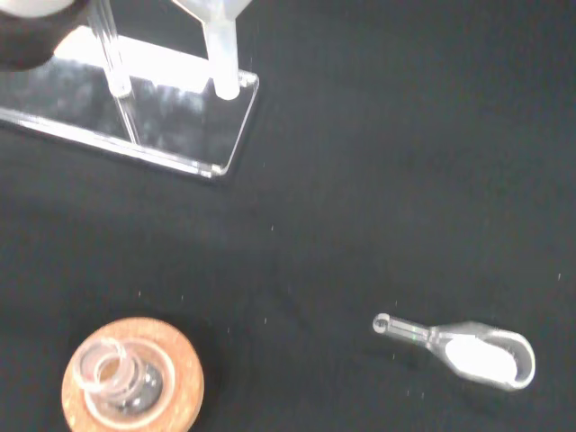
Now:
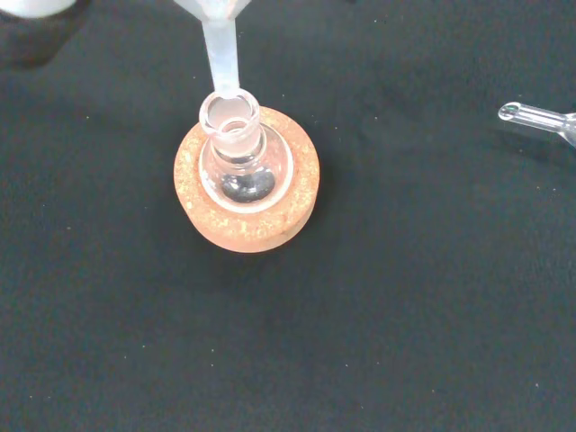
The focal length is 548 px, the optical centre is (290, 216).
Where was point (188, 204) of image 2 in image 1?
[72, 419]
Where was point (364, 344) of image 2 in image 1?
out of view
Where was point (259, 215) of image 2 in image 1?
[139, 430]
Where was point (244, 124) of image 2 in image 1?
[116, 366]
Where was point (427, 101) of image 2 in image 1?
[312, 304]
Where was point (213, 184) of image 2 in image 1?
[95, 405]
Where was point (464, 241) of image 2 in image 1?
out of view
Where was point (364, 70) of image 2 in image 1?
[258, 273]
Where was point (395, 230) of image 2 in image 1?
out of view
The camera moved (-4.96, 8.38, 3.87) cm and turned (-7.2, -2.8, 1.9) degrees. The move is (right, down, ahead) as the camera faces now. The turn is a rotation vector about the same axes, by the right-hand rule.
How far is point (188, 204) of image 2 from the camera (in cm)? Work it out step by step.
Match in image 1: (72, 419)
Lens distortion: small
Without the rotation = (72, 419) rotated by (7.2, 2.8, -1.9) degrees = (115, 347)
Parallax in y = 347 − 204 = 143 px
Pixels from centre = 347 − 216 = 131 px
Depth = (focal length × move down − pixels from centre × move ahead) ÷ parallax = (548 × 8.38 − 131 × 3.87) ÷ 143 = (4592.24 − 506.97) ÷ 143 = 4085.27 ÷ 143 = 28.6 cm
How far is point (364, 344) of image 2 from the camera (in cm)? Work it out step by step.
Match in image 1: out of view, so can't triangulate
Estimated depth ≈ 29.8 cm
